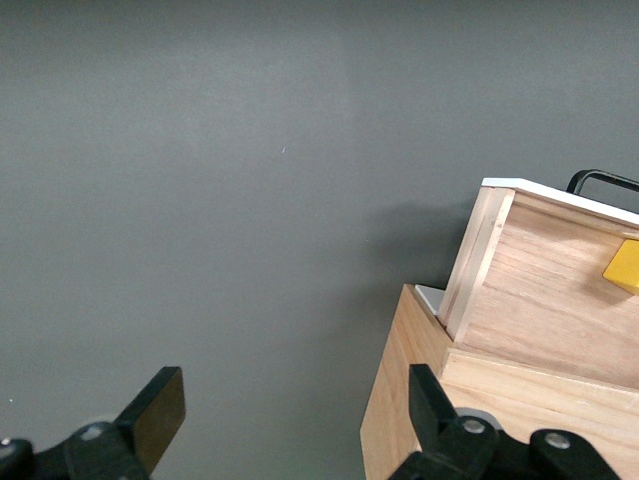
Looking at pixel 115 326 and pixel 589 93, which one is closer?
pixel 589 93

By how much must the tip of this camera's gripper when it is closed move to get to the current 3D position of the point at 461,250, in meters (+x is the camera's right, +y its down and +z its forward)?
(0.164, -0.055, 0.262)

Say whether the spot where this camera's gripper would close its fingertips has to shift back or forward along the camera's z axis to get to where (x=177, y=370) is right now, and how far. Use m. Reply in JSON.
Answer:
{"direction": "back", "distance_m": 0.018}

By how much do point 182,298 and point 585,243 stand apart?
521 millimetres

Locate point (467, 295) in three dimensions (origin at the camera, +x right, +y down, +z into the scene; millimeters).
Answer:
(143, 50, 380)

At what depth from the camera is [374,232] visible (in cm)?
54.5

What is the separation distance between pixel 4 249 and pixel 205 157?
326 millimetres

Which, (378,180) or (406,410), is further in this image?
(378,180)

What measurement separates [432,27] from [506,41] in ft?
0.317

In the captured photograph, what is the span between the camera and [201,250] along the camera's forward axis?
552mm

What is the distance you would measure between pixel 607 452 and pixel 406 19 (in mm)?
530

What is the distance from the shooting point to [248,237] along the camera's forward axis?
0.547 m

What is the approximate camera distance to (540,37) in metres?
0.487

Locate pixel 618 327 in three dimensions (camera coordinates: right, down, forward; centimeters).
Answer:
(33.8, 9.5, 43.8)

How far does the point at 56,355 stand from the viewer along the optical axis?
590 mm

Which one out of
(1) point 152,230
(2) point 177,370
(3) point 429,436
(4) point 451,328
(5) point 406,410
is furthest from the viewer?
(1) point 152,230

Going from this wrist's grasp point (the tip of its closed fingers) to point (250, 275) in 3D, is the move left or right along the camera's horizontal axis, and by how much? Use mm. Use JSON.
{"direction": "left", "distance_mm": 94}

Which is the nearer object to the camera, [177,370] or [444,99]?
[177,370]

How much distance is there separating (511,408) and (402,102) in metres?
0.377

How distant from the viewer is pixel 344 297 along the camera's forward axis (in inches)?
22.31

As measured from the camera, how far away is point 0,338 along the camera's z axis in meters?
0.584

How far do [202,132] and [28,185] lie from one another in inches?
10.11

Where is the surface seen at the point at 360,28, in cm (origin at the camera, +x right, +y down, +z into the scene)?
(4.9, -27.3, 48.6)

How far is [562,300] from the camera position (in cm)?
43.0

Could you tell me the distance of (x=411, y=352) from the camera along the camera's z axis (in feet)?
1.496

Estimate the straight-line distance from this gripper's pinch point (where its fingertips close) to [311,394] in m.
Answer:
0.472

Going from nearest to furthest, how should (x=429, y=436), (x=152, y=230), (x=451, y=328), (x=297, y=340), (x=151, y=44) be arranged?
(x=429, y=436)
(x=451, y=328)
(x=151, y=44)
(x=152, y=230)
(x=297, y=340)
